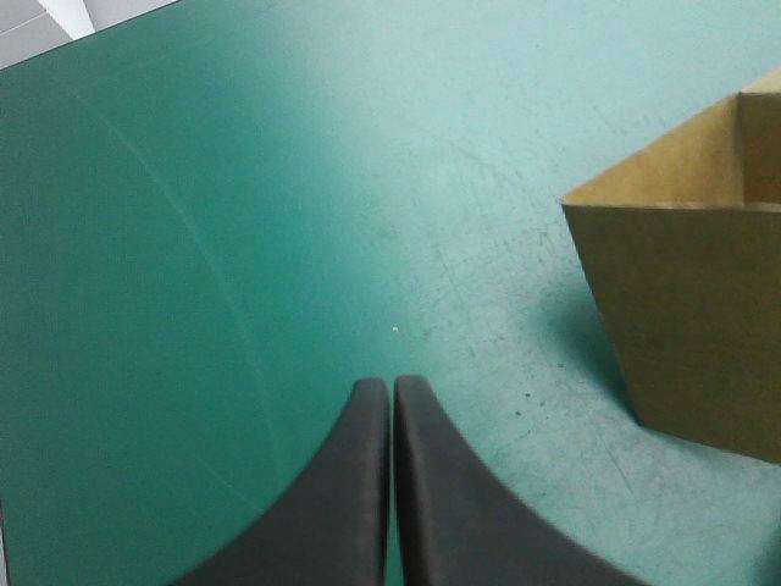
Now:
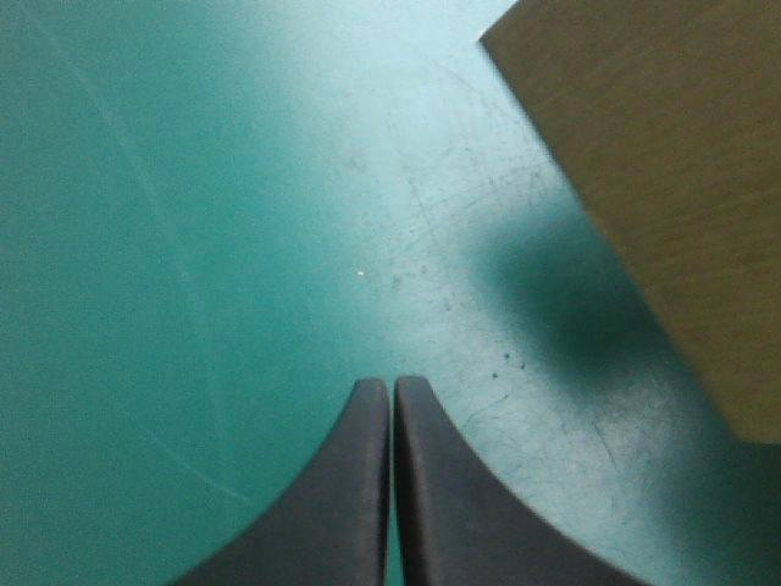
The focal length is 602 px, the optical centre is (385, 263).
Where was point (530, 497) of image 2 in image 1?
[556, 522]
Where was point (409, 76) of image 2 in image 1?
[428, 157]
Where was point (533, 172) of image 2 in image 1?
[542, 232]
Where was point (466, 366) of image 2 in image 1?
[492, 406]
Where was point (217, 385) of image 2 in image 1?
[277, 431]
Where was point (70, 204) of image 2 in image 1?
[149, 281]
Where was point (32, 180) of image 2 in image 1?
[117, 263]
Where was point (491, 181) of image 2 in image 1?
[505, 242]
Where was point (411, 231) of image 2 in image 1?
[437, 289]
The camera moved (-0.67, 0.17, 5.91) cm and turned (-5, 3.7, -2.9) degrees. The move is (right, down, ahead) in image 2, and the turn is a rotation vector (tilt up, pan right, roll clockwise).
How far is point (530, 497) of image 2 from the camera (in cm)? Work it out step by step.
Same point in image 1: (556, 522)
Lens distortion: small
With the camera's turn undone = (556, 522) rotated by (5, -3.7, 2.9) degrees = (499, 465)
Disparity in y = 465 - 497 = -32 px
Pixels from centre = 465 - 263 = 202 px
Depth = (focal length * move down - pixels from centre * move ahead) / disparity = (602 * 0.17 - 202 * 5.91) / (-32) = (102.34 - 1193.82) / (-32) = -1091.48 / (-32) = 34.1 cm
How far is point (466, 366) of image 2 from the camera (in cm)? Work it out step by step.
Same point in image 1: (492, 406)
Lens distortion: small
With the camera's turn undone = (492, 406) rotated by (5, -3.7, 2.9) degrees = (445, 355)
Disparity in x = 445 - 466 = -21 px
Pixels from centre = 445 - 385 = 60 px
Depth = (focal length * move right - pixels from centre * move ahead) / disparity = (602 * (-0.67) - 60 * 5.91) / (-21) = (-403.34 - 354.6) / (-21) = -757.94 / (-21) = 36.1 cm
